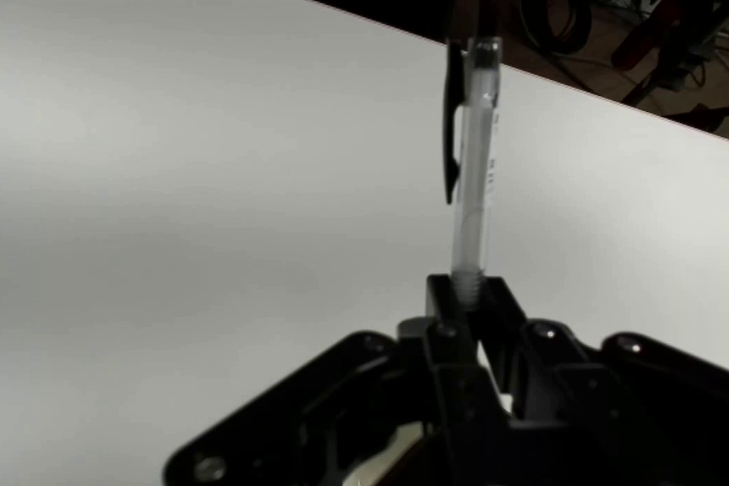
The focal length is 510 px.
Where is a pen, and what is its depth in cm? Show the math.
Location: (484, 46)
Edge pixels: (459, 171), (494, 174)
Apparent span = sqrt((494 - 459)**2 + (174 - 171)**2) = 35 px
Actual span ~ 1.0 cm
Depth = focal length * actual span / apparent span = 510 * 1.0 / 35 = 14.6 cm
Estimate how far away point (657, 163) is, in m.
0.356
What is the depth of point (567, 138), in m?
0.356
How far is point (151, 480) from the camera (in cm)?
29.0
